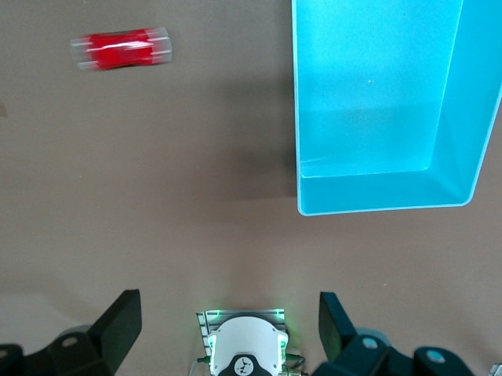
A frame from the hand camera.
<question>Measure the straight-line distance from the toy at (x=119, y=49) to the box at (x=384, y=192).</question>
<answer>Estimated: 44.5 cm.</answer>
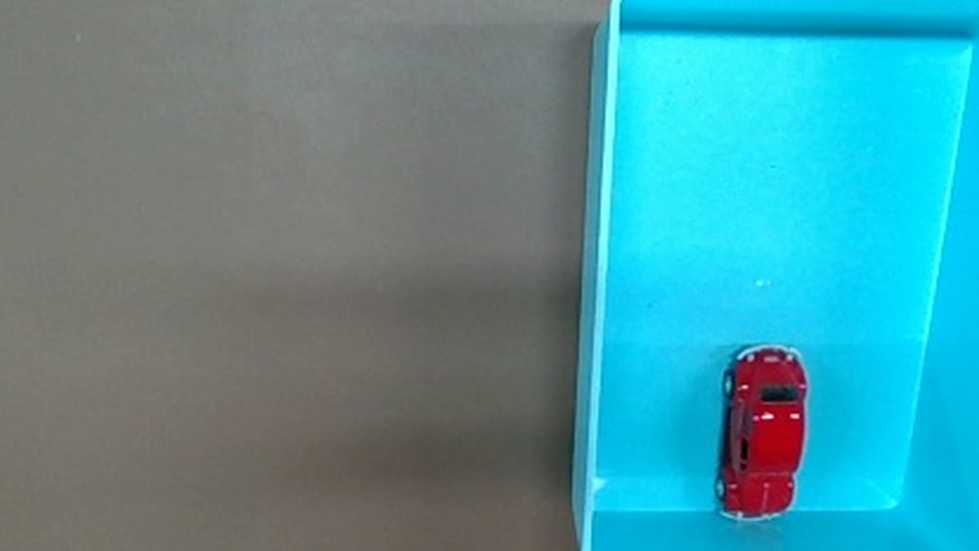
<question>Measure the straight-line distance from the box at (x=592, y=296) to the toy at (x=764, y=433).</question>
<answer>Estimated: 14.9 cm.</answer>
